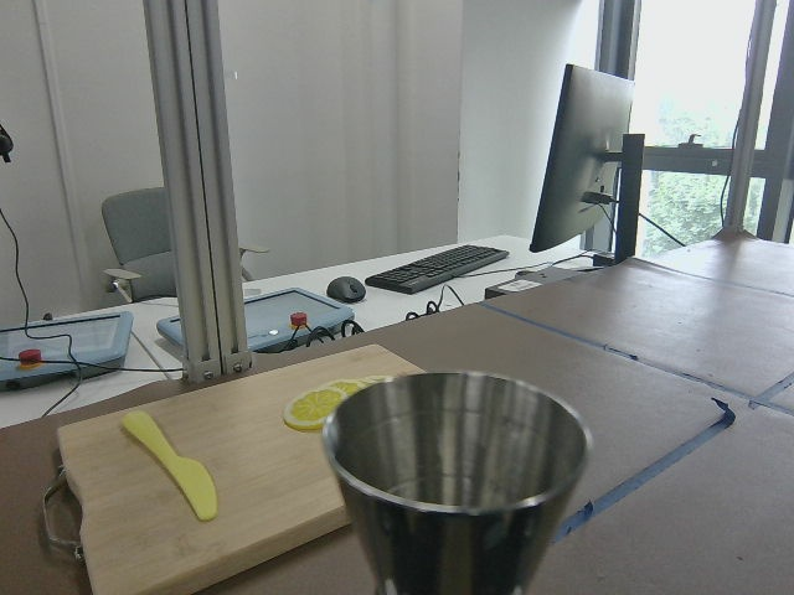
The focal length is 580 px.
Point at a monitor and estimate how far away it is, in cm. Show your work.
Location: (593, 110)
Opposite edges: (569, 239), (601, 72)
Apparent size = √((601 − 569)² + (239 − 72)²) = 170 px
Actual size ≈ 31.0 cm
Depth = focal length × actual size ÷ apparent size = 580 × 31.0 ÷ 170 = 105.8 cm
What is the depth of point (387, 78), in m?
2.61
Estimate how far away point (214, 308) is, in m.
0.59
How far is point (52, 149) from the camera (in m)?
2.10
